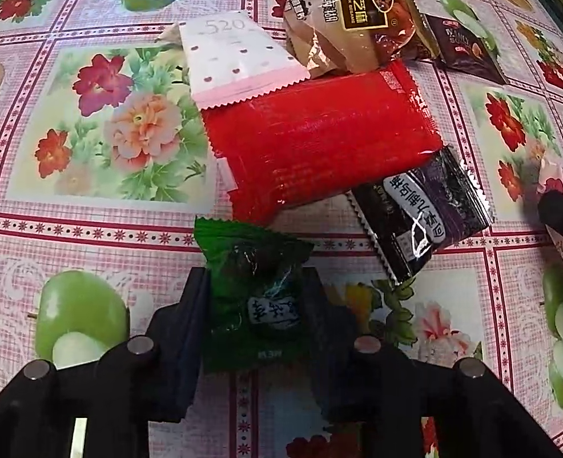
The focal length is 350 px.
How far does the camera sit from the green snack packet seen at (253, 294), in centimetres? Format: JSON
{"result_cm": 11}
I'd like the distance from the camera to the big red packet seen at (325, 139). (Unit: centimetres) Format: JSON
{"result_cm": 14}
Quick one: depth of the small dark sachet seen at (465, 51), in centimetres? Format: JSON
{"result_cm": 18}
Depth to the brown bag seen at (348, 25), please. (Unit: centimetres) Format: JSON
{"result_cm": 15}
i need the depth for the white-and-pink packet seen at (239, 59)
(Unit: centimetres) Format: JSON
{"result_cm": 14}
